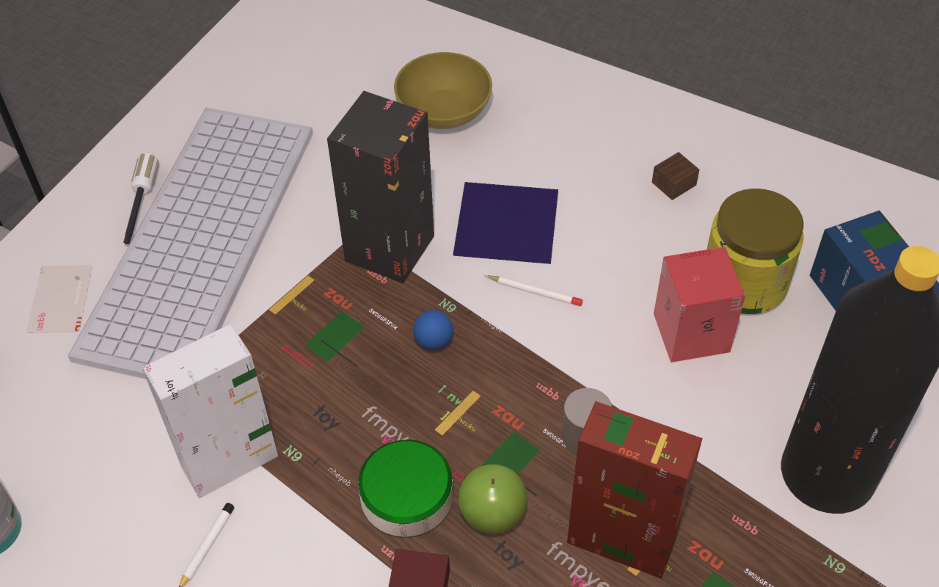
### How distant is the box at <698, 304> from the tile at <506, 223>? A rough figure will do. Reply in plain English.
The tile at <506, 223> and the box at <698, 304> are 0.3 m apart.

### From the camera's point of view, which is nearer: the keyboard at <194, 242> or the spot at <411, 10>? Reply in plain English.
Checking the keyboard at <194, 242> against the spot at <411, 10>, the one with less depth is the keyboard at <194, 242>.

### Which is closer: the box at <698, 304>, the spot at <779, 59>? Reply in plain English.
Of the box at <698, 304> and the spot at <779, 59>, the one in front from the camera's view is the box at <698, 304>.

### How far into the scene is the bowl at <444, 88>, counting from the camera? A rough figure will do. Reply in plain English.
Measured from the camera, the bowl at <444, 88> is 1.5 m away.

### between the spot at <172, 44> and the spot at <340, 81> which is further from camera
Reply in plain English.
Of the two, the spot at <172, 44> and the spot at <340, 81>, the farther is the spot at <172, 44>.

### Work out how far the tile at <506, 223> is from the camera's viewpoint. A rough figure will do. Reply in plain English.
The camera is separated from the tile at <506, 223> by 1.3 m.

